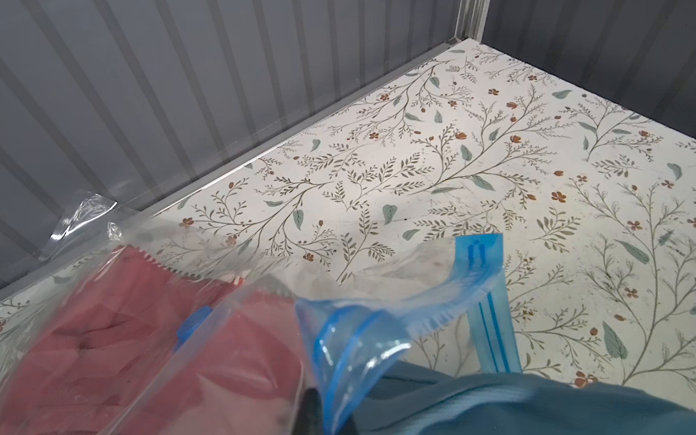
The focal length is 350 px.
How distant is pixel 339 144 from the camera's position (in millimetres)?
527

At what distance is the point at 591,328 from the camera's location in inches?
13.94

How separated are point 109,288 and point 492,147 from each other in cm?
49.9

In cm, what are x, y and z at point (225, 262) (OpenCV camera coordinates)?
(-15.0, 5.1, 41.7)

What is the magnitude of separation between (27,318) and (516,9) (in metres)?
0.847

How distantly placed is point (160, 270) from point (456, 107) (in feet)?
1.541

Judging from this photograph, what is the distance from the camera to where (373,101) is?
579 millimetres

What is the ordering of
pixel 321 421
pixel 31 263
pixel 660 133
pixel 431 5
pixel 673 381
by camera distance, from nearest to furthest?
1. pixel 321 421
2. pixel 673 381
3. pixel 31 263
4. pixel 660 133
5. pixel 431 5

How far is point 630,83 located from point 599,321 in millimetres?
391

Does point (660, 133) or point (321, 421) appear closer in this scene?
point (321, 421)

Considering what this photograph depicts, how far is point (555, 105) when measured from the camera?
54.4cm

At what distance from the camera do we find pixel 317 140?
0.534 metres

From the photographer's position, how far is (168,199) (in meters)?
0.484

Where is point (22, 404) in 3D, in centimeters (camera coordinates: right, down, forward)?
(-28.3, 15.2, 28.7)

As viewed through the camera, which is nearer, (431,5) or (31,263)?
(31,263)

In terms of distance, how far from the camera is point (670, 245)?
1.318ft

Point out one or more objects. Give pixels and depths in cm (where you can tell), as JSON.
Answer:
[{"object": "red garment", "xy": [148, 339], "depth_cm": 33.5}, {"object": "round blue valve cap", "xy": [194, 323]}]

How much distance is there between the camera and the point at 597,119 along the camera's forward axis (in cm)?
52.4
